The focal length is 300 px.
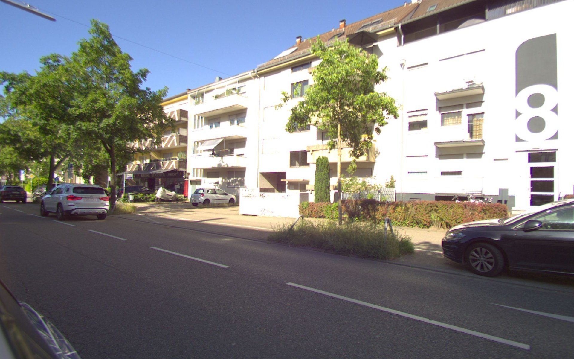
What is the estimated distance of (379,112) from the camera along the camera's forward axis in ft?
26.3

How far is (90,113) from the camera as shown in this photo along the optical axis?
1615 centimetres

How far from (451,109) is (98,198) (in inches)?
748

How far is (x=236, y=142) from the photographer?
28.7 metres

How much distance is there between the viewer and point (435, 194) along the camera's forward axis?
17.5m

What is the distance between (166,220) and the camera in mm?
15440

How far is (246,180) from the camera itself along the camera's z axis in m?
27.5

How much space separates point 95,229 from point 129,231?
1.26 meters

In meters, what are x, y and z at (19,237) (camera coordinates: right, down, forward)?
(-7.78, 1.68, 8.83)

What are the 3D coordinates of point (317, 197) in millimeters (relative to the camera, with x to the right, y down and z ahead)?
(1995, 1092, 17188)

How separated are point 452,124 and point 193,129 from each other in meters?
25.8

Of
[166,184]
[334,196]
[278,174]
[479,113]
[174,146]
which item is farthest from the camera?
[166,184]

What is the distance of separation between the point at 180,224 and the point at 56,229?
4550mm

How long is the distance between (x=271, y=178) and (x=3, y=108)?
78.8 feet

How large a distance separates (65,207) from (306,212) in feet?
34.5

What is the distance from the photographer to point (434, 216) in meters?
10.7

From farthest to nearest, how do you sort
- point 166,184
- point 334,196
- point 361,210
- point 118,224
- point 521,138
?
point 166,184 > point 334,196 > point 521,138 > point 118,224 > point 361,210

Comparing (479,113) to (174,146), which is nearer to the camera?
(479,113)

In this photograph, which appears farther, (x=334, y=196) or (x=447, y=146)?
(x=334, y=196)

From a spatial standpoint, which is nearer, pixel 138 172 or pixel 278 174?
pixel 278 174

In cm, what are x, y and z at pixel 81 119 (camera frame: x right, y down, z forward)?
(-1181, -338, 1751)

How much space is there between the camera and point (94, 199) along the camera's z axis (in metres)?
13.2

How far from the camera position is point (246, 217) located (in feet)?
56.3
